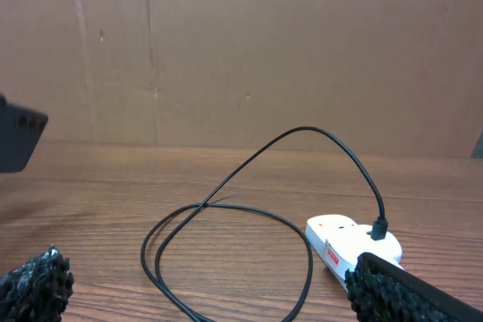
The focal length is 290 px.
range to the black plug - 279 millimeters
the black plug lateral displacement from the jaws - 160 millimeters right
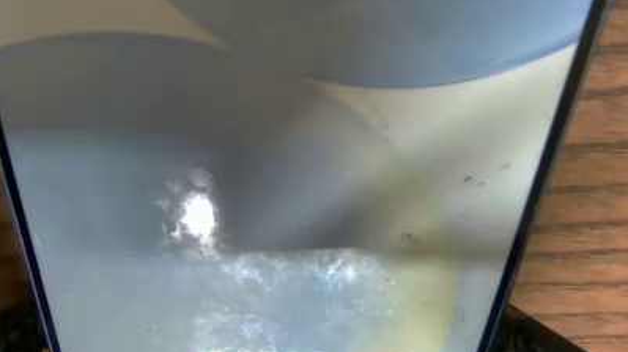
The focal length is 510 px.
range to the phone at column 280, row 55 - 60 millimeters
the phone lateral displacement from the jaws - 6 millimeters right
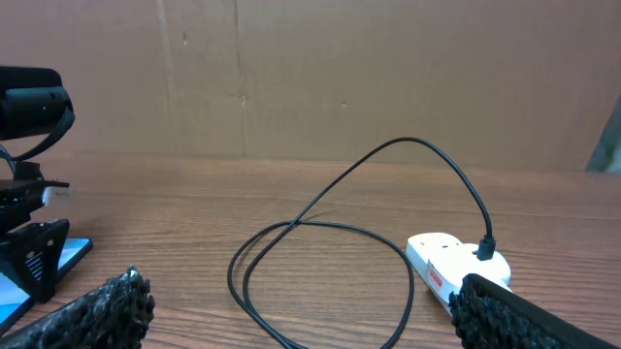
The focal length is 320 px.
range to the black plug - 278 millimeters
the black plug lateral displacement from the jaws - 160 millimeters right
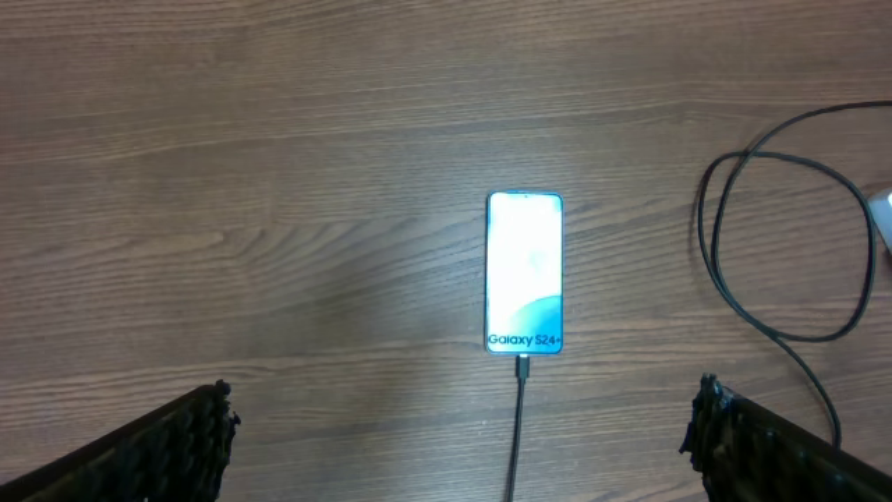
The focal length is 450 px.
range to the phone at column 524, row 214 - 449 millimeters
the phone at column 524, row 214 lateral displacement from the jaws - 77 millimeters right
